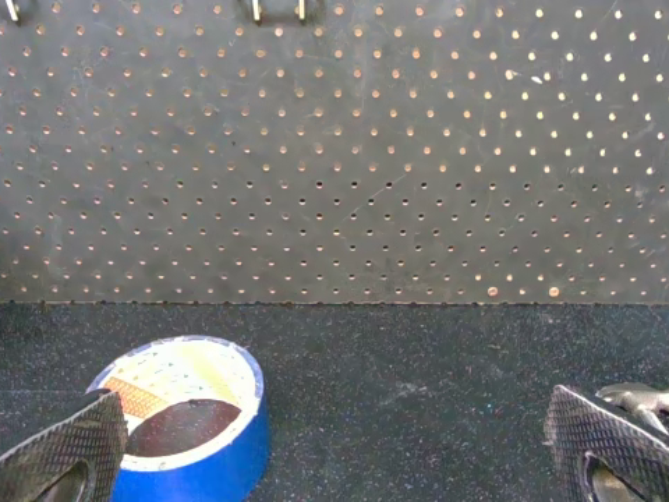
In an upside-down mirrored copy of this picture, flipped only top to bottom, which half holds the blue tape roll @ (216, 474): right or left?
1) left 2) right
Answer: 1
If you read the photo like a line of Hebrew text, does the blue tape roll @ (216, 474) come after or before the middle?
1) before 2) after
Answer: 2
